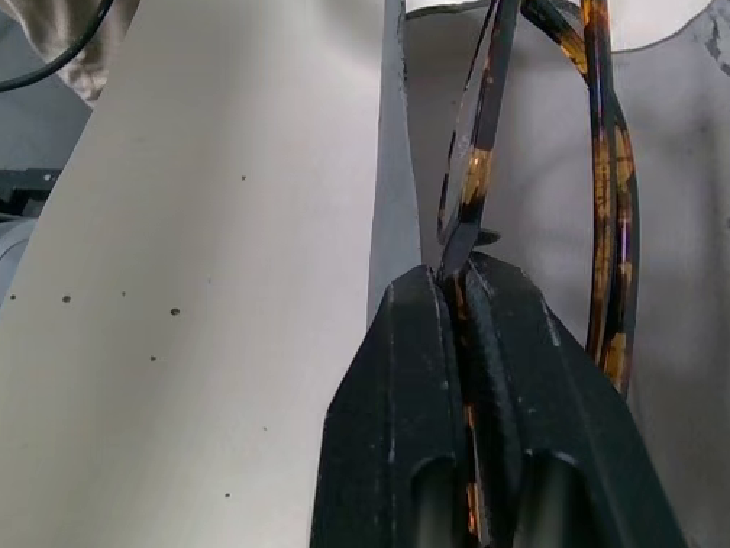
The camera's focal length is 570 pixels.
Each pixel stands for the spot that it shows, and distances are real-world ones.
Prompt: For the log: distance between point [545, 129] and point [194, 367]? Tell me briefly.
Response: Best guess: 4.5 inches.

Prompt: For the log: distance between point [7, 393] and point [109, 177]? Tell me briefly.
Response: Best guess: 2.9 inches.

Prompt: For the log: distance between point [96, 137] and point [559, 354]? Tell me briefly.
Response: Best guess: 7.4 inches.

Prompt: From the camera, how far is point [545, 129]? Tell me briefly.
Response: About 6.0 inches.

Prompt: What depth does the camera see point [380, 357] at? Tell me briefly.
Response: Its depth is about 2.7 inches.

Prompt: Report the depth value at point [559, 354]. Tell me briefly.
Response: Its depth is about 2.6 inches.

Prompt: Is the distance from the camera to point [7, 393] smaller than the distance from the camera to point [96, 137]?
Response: yes

